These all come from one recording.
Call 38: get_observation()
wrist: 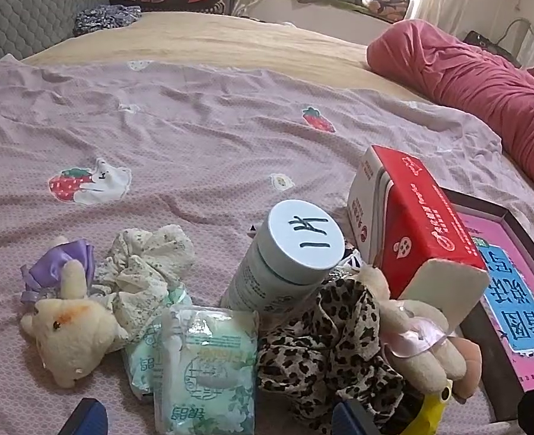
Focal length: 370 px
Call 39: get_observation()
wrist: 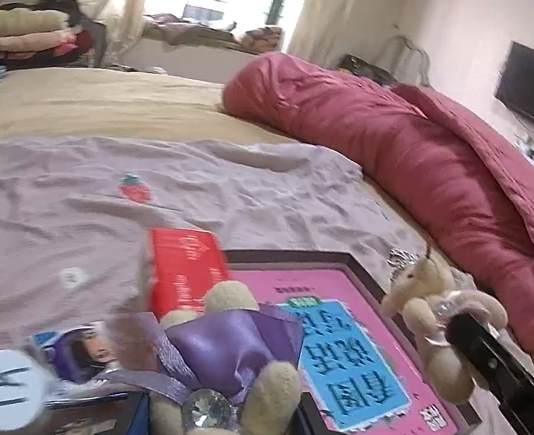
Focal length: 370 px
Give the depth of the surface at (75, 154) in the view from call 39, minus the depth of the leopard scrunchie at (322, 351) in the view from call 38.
407 mm.
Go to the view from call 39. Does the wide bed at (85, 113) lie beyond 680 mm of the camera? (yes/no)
Yes.
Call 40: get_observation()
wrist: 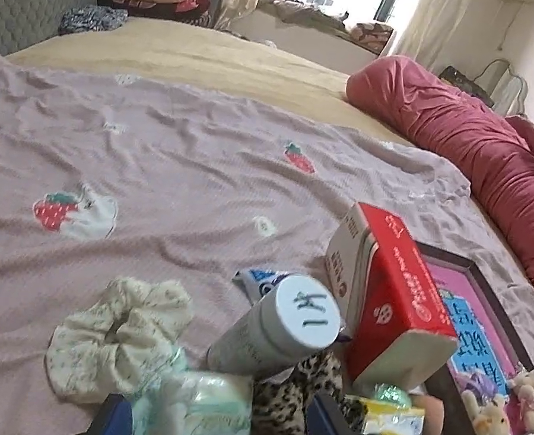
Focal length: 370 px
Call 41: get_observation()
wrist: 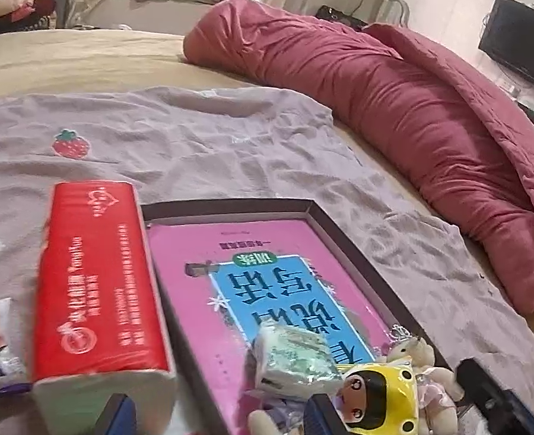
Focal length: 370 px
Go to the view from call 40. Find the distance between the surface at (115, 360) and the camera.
198 mm.
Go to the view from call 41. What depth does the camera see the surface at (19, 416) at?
172 mm.
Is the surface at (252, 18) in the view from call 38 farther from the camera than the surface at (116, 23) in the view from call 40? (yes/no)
Yes.
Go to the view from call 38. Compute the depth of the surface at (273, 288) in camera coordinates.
211 mm.
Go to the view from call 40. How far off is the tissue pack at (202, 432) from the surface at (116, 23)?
1511 mm.
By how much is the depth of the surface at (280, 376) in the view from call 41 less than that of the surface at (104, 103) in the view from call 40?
348 mm.
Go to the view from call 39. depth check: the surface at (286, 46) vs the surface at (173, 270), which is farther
The surface at (286, 46).
